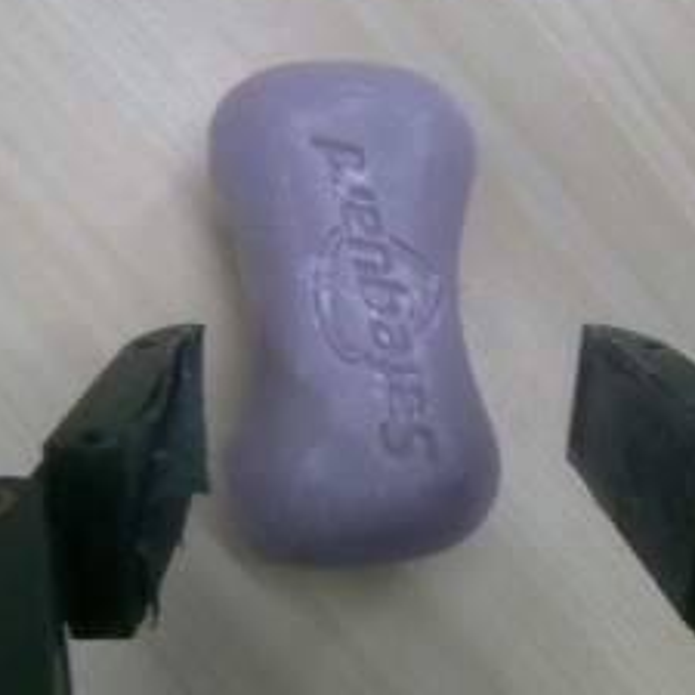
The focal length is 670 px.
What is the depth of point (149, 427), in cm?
7.4
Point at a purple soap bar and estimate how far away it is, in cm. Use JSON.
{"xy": [362, 452], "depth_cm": 11.0}
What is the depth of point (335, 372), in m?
0.112
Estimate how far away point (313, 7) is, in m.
0.155
